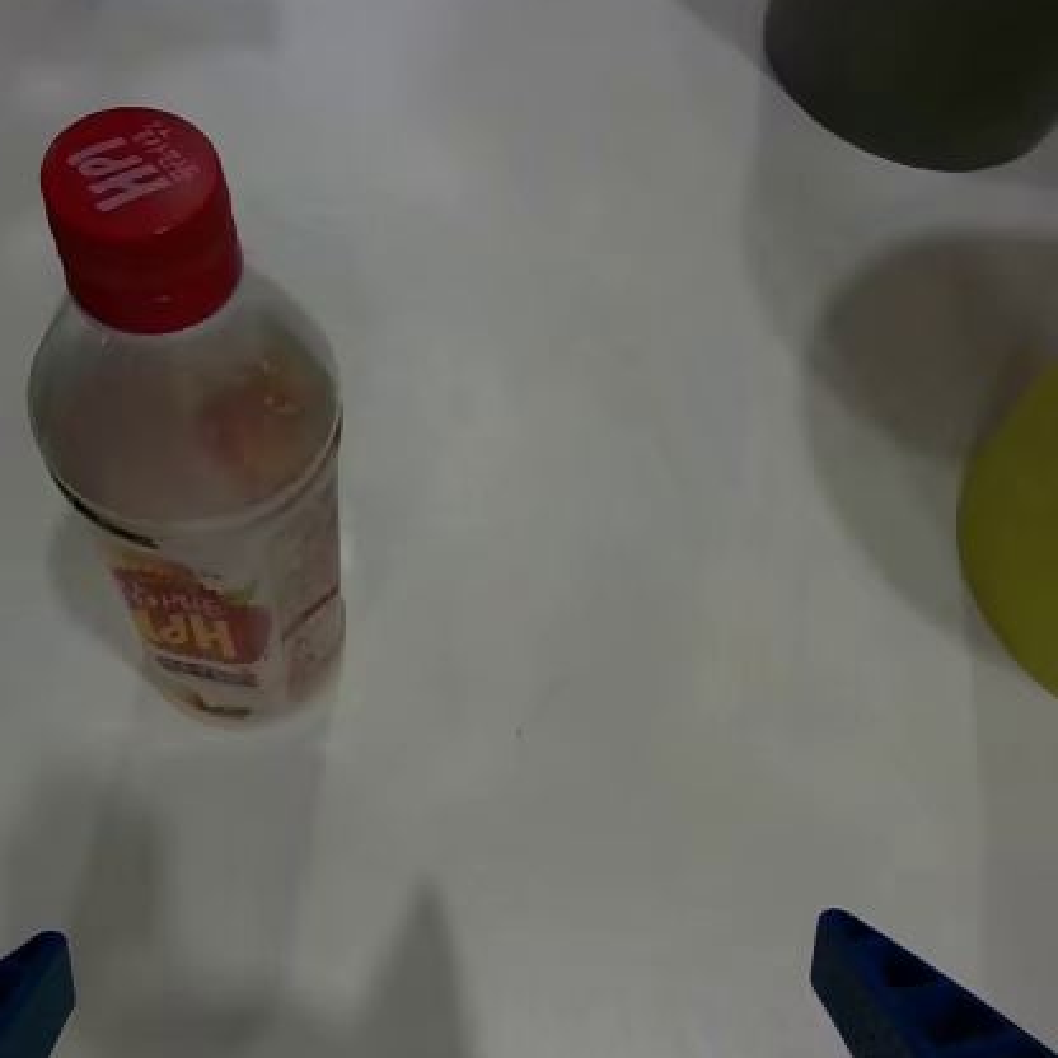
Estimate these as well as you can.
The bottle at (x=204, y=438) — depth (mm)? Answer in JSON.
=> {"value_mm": 194}
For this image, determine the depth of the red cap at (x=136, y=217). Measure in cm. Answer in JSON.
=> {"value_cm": 15.8}
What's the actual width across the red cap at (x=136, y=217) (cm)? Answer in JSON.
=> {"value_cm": 2.9}
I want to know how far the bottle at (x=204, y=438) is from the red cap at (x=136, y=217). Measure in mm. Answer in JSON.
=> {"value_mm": 45}
